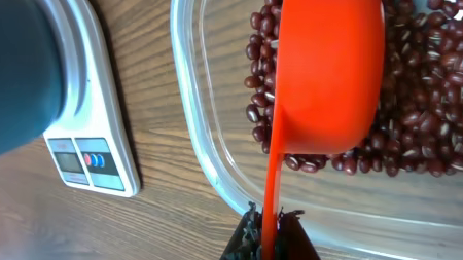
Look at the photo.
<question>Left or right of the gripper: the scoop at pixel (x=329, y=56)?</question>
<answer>Right.</answer>
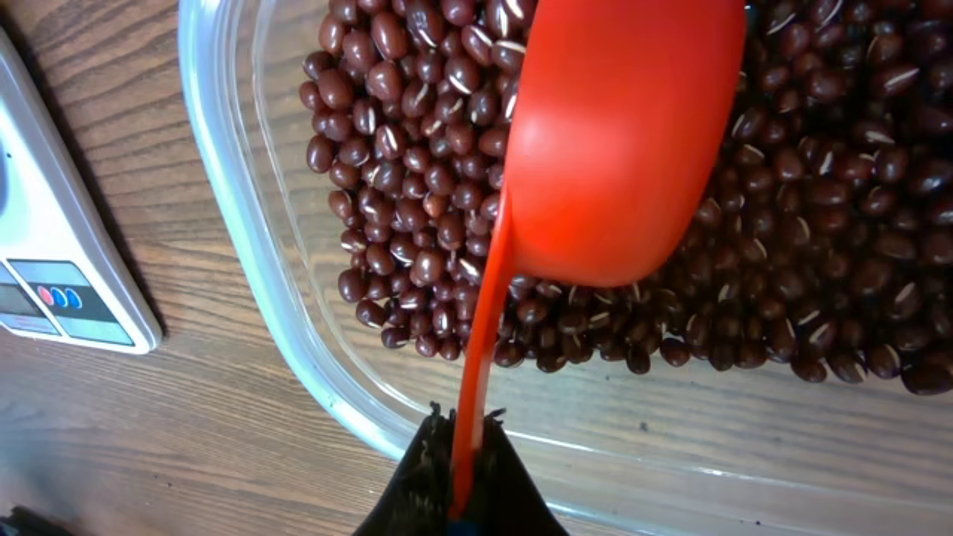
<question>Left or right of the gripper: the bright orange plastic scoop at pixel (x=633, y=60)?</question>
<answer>Right.</answer>
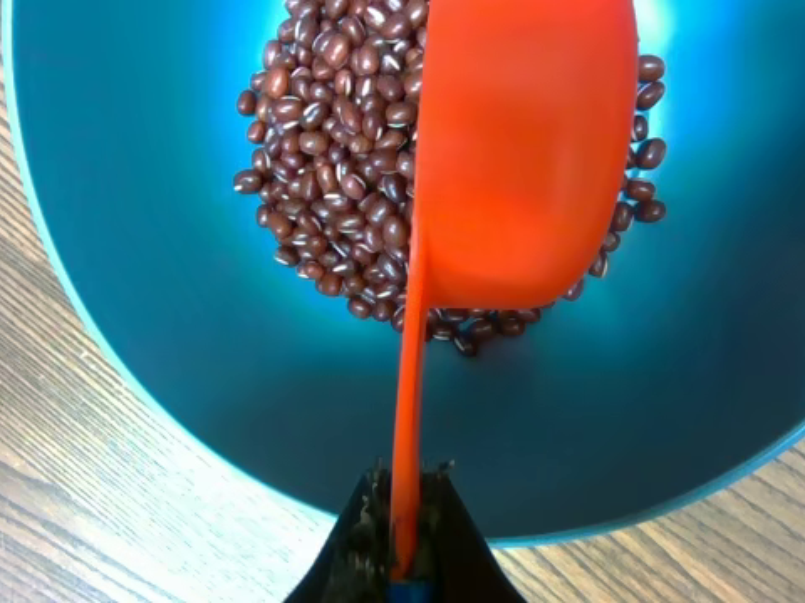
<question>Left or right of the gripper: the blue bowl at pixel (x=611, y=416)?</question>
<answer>Right.</answer>
